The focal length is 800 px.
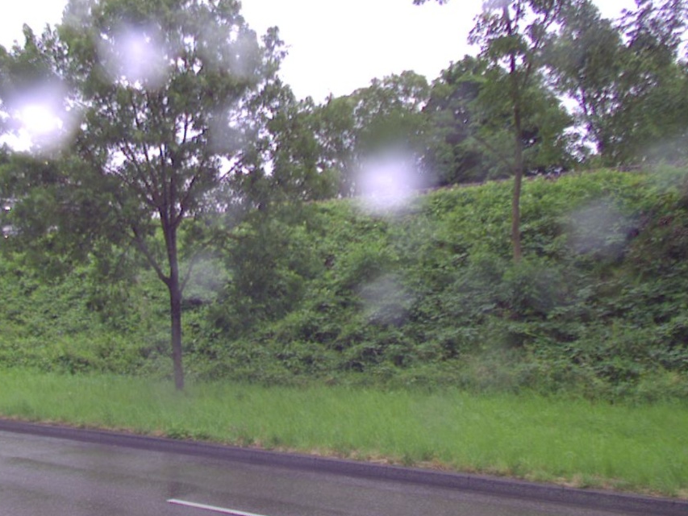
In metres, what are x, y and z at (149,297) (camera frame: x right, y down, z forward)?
(-6.44, 1.27, 26.21)

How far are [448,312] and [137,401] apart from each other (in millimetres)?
8533

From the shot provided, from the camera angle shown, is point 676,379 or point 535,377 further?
point 535,377

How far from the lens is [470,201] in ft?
86.8

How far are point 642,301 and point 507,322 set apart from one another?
2.65 meters

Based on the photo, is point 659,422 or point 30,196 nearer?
point 659,422

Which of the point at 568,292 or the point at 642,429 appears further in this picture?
the point at 568,292

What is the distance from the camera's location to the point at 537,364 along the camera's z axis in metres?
16.4

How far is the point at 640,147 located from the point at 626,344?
3401 centimetres

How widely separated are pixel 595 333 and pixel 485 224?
25.0ft

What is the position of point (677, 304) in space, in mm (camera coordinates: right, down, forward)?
(6621, 978, 18219)

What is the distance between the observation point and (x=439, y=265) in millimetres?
22870

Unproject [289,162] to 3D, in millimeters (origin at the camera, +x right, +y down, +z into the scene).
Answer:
(-1037, -1707, 15116)

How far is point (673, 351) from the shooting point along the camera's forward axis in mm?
17034

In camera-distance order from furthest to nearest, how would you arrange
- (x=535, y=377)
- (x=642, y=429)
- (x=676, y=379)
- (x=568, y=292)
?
(x=568, y=292)
(x=535, y=377)
(x=676, y=379)
(x=642, y=429)

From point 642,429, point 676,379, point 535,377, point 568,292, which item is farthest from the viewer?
point 568,292

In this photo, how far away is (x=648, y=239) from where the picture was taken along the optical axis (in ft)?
68.9

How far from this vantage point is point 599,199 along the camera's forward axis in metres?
23.4

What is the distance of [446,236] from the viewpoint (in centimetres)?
2389

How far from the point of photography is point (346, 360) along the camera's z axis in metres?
19.8

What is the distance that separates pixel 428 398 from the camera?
1639 cm

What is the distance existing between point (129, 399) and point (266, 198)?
4986mm

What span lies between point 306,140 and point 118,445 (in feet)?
23.0
